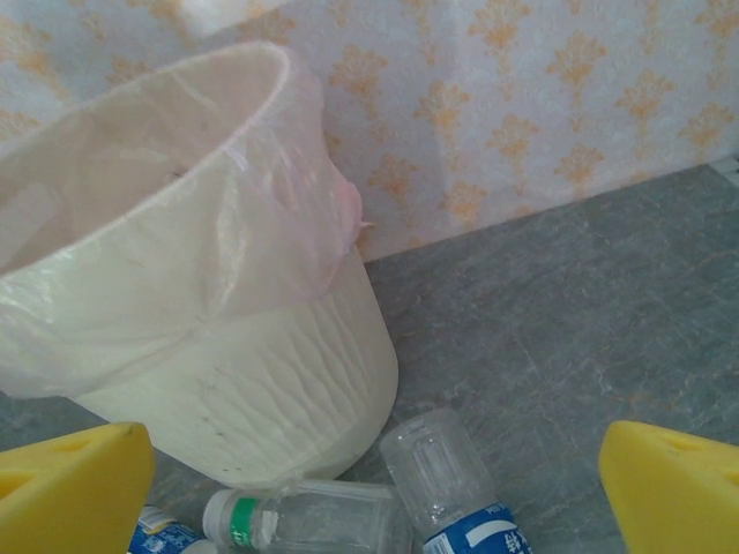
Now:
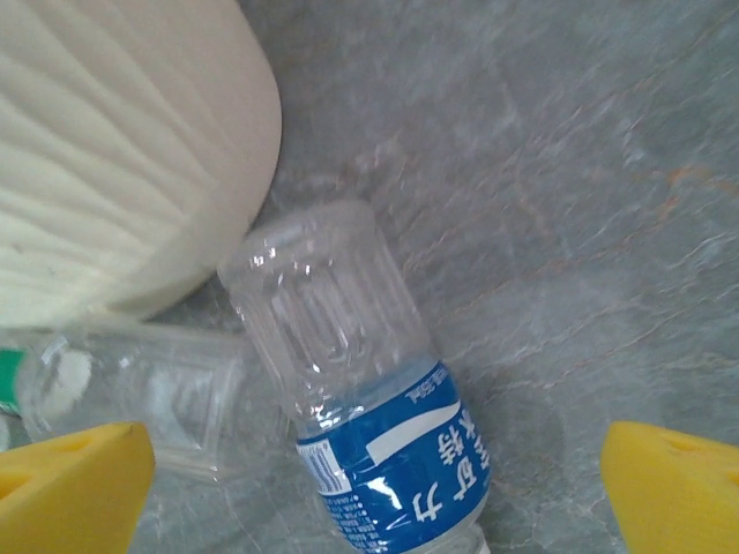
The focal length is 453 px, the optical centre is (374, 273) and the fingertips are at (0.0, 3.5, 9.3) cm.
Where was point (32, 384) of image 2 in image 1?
[262, 518]
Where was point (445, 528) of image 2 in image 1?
out of view
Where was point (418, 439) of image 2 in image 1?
[494, 534]
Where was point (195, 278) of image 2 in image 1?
[350, 461]
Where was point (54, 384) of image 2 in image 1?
[277, 517]
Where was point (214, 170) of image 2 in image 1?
[372, 395]
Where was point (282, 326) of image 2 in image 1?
[416, 471]
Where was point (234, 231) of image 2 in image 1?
[374, 433]
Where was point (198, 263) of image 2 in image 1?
[353, 451]
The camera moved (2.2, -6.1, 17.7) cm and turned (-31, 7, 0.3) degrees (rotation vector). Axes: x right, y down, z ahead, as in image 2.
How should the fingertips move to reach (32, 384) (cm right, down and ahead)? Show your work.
Match in image 1: (262, 518)
Lens distortion: small
Corrected for the turn = (262, 518) rotated by (31, -7, -0.3) degrees = (218, 256)
Parallax in x = 218 - 32 = 186 px
Pixels from centre = 218 - 374 = -156 px
Depth = (focal length · move right - pixels from centre · move ahead) / parallax = (453 · 2.2 - (-156) · 17.7) / 186 = (996.6 - (-2761.2)) / 186 = 3757.8 / 186 = 20.2 cm
Right of the camera ≈ -15.4 cm
Down from the camera ≈ 5.1 cm
Offset = (right, down, depth) - fingertips = (-15.4, 5.1, 20.2) - (0.0, 3.5, 9.3) = (-15.4, 1.6, 10.9) cm
Between the fingers? no
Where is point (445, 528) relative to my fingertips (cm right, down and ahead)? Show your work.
Match in image 1: out of view, so can't triangulate
Depth ≈ 14.7 cm
Right of the camera = (x - centre x) · depth / focal length = (445 - 374) · 14.7 / 453 = 2.3 cm
Down from the camera = (y - centre y) · depth / focal length = (528 - 273) · 14.7 / 453 = 8.3 cm
Offset = (right, down, depth) - fingertips = (2.3, 8.3, 14.7) - (0.0, 3.5, 9.3) = (2.3, 4.8, 5.4) cm
Between the fingers? no
